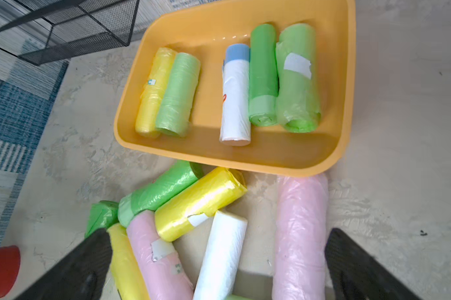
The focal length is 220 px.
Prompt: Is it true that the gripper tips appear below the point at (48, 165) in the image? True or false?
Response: True.

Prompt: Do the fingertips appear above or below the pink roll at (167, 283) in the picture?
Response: Above.

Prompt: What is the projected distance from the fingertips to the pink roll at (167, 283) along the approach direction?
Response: 4.1 inches.

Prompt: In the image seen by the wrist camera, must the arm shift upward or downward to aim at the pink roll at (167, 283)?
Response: Down.

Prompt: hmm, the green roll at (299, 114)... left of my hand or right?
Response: Right.

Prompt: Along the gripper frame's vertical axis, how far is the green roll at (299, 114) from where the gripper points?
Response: Down by 0.9 inches.

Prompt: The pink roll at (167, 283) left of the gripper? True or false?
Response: True.

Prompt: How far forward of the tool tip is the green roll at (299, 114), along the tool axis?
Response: 7.0 inches.

